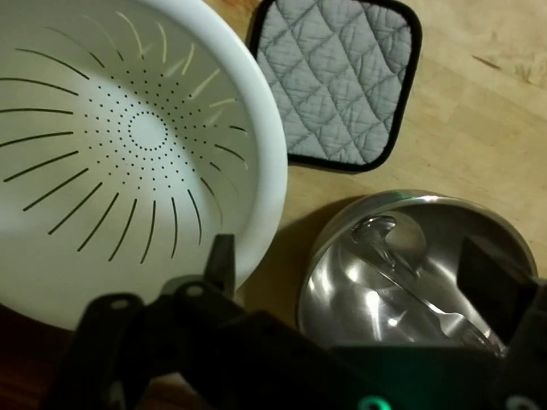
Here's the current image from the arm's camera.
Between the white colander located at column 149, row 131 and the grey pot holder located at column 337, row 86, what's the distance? roughly 19.4 cm
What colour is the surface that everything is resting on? light brown
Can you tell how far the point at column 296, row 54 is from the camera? roughly 39.7 cm
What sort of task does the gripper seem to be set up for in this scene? handling kitchen items
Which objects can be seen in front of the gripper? There is a white colander, a grey quilted pot holder with black edging, and a shiny metal bowl with a metal utensil in it.
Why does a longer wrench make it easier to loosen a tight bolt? A longer handle gives more leverage, so the same push produces more turning force.
